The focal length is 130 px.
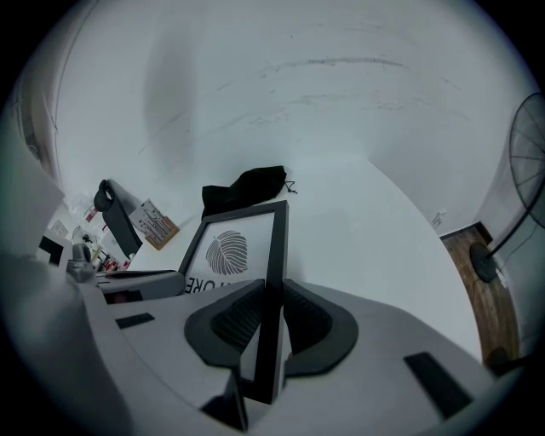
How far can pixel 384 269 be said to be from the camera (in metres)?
0.146

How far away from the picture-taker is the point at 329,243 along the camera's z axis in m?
0.207

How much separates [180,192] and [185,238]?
12.53 inches

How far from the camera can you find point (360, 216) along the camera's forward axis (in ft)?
0.735

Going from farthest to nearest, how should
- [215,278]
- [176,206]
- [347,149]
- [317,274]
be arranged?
[176,206], [347,149], [317,274], [215,278]

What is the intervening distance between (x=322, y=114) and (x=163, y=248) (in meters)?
0.646

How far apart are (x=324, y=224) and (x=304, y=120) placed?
30.4 cm

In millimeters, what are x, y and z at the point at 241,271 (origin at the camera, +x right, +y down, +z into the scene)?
(-34, 59, 132)

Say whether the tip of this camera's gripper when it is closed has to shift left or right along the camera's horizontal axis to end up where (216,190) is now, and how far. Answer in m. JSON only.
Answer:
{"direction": "left", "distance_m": 0.193}

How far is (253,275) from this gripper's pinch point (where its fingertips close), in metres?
0.025

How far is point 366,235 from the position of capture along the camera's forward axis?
19.4 centimetres

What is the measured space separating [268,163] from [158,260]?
0.478 meters

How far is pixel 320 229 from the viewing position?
9.21 inches

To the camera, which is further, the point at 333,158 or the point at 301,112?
the point at 333,158

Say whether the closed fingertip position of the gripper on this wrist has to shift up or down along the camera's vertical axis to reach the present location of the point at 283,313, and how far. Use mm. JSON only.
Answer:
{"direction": "down", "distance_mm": 34}

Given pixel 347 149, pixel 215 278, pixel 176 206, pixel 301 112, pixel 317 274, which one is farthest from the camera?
pixel 176 206

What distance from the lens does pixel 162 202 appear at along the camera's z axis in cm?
59.4

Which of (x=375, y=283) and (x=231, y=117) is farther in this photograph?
(x=231, y=117)

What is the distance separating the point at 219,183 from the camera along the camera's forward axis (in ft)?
1.608

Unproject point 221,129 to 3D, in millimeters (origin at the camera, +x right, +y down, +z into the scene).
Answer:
(-163, -279, 347)

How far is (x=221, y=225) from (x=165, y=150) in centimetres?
50.4

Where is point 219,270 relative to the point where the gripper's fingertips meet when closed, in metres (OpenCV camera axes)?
(-0.056, 0.010, 0.032)

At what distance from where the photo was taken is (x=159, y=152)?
1.304 feet

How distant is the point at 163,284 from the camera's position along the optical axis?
10.3cm

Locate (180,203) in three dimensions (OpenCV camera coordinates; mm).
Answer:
(-470, -70, 567)

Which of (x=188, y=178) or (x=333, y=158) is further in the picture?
(x=188, y=178)

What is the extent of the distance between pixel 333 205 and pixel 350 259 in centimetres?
12.8
